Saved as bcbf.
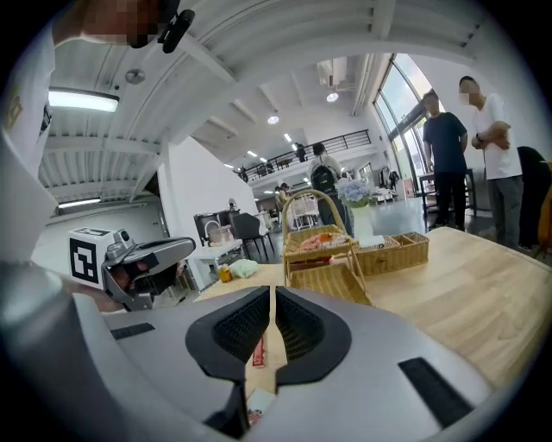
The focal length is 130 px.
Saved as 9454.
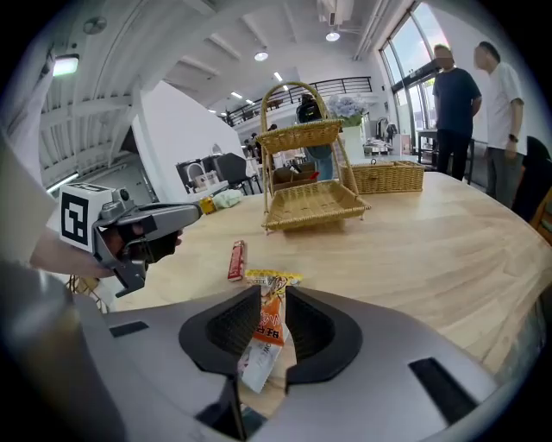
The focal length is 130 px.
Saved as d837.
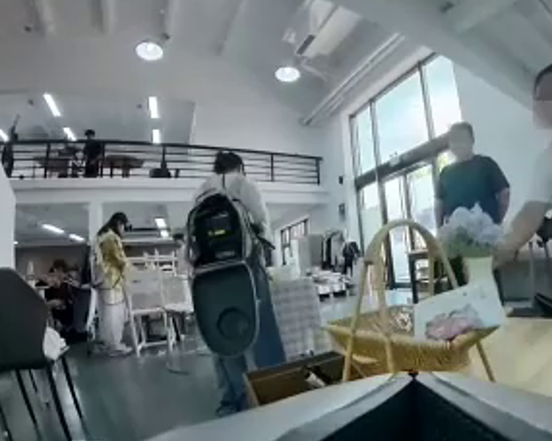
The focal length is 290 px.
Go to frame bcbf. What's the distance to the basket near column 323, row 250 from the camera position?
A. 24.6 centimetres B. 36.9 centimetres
A.

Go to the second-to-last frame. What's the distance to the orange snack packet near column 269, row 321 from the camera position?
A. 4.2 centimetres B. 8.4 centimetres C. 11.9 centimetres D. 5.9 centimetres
C.

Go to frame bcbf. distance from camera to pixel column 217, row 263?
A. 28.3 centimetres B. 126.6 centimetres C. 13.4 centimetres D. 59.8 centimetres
B.

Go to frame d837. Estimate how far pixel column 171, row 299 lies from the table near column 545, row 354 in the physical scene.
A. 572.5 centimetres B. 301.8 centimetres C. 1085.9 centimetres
B.

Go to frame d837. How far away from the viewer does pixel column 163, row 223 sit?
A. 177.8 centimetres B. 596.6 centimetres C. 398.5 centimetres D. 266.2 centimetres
B.

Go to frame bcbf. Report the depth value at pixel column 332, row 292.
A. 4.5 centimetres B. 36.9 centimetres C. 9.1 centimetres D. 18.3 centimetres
B.

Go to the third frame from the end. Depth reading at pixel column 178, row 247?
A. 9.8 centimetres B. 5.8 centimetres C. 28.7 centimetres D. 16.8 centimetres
D.

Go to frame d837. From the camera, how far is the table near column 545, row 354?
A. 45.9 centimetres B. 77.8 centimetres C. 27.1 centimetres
A.

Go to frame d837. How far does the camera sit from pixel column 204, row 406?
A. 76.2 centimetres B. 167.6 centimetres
B.

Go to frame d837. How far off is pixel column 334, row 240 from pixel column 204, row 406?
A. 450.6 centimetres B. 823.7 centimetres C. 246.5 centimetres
A.

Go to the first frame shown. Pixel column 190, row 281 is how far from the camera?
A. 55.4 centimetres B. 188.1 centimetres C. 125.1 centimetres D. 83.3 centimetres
B.

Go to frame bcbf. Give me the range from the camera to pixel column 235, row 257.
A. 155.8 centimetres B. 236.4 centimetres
A.

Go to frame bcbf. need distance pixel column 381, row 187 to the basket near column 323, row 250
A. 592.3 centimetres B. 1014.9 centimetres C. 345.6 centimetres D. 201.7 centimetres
A.

